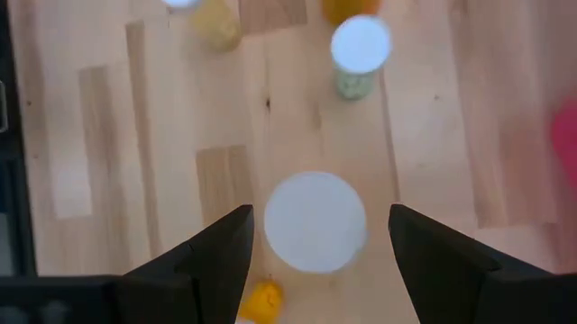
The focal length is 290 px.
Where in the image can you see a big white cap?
(315, 223)

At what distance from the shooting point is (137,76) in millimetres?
216

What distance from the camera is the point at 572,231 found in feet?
0.574

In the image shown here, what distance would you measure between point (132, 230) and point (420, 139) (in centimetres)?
21.3

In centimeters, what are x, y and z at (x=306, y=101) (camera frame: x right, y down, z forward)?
(1.1, -4.2, 19.8)

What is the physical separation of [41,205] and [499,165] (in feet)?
1.080

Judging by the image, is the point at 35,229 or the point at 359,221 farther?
the point at 35,229

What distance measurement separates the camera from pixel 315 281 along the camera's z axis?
0.640 ft

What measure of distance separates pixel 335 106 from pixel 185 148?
11.1 cm

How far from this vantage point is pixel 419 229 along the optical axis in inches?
3.40

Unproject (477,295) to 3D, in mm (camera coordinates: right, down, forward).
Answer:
(42, 30, 64)

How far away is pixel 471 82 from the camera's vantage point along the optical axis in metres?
0.184

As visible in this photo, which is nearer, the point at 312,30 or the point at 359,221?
the point at 359,221

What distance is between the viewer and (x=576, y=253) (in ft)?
0.572

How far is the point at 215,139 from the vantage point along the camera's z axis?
0.206 metres

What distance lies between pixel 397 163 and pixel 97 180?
0.714 feet

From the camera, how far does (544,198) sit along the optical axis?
17.7cm
